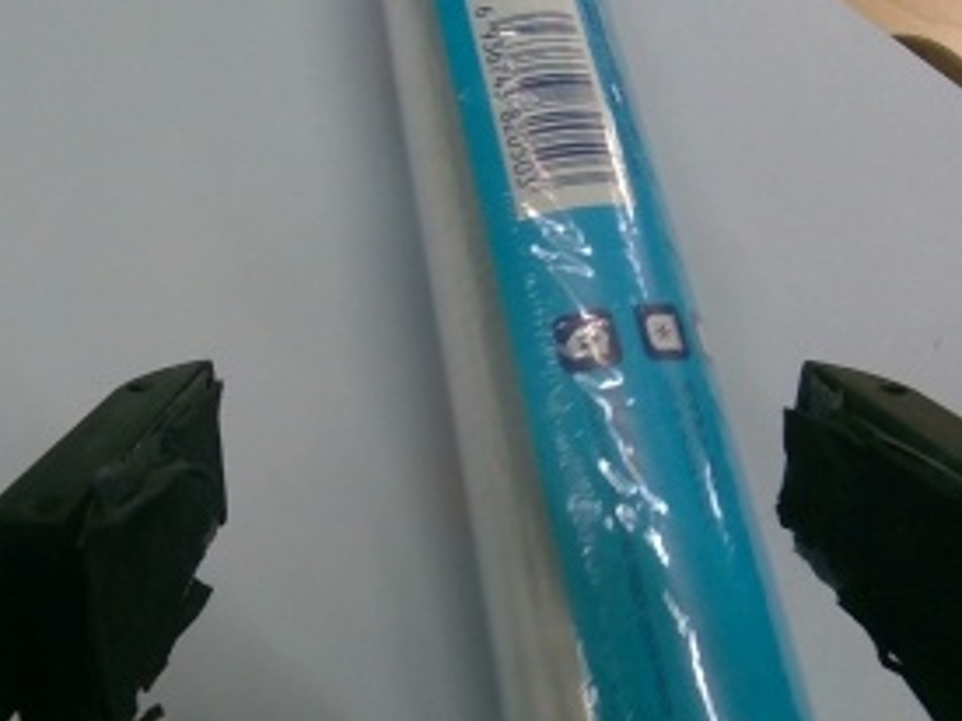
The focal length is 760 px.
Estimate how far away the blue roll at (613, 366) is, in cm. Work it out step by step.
Real size ≈ 3.7 cm
Endpoints: (521, 389), (698, 345)
Size in pixels = sqrt((698 - 521)^2 + (389 - 345)^2) = 182 px
Depth = focal length * real size / size in pixels = 760 * 3.7 / 182 = 15.5 cm
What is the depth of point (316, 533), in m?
0.185
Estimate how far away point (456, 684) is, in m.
0.176
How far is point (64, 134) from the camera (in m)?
0.217
